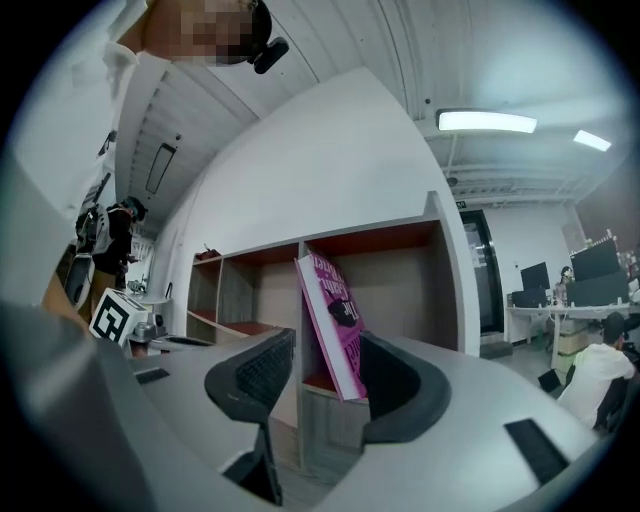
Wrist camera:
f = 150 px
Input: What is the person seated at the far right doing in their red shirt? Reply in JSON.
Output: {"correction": "The person seated at the far right is wearing a white shirt, not a red one."}
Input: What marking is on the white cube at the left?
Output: It has a black and white square pattern, like a printed visual marker.
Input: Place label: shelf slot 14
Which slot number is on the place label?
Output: The label says slot 14.
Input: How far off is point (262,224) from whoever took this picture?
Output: Around 59.1cm.
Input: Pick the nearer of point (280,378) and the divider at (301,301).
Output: Point (280,378).
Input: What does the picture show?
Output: A fisheye view from a gripper shows its black-tipped jaws around a book at a shelf, with people and desks in the room behind.
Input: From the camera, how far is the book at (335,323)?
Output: Around 21.1cm.
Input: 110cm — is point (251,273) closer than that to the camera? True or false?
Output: True.
